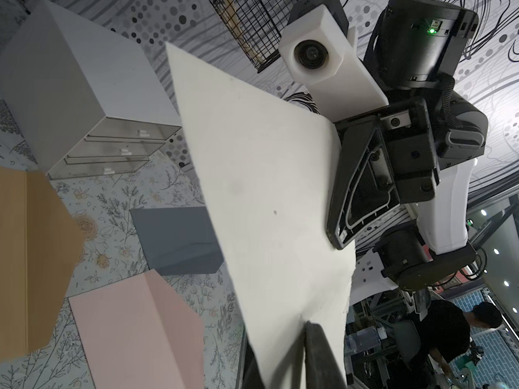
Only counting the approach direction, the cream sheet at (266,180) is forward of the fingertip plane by 1.8 cm.
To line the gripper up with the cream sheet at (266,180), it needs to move 0.8 cm to the left.
